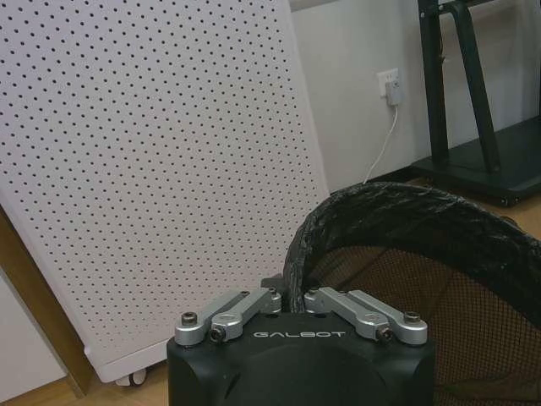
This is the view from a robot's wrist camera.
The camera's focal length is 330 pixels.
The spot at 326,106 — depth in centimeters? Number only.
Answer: 117.8
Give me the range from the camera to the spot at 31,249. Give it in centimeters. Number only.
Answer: 55.2
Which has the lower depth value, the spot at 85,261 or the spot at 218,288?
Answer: spot at 85,261
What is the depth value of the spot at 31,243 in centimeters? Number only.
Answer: 54.4
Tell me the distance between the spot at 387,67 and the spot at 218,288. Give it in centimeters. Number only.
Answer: 100.1
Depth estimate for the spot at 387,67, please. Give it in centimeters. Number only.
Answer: 119.3
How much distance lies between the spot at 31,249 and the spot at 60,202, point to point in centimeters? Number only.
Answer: 9.9
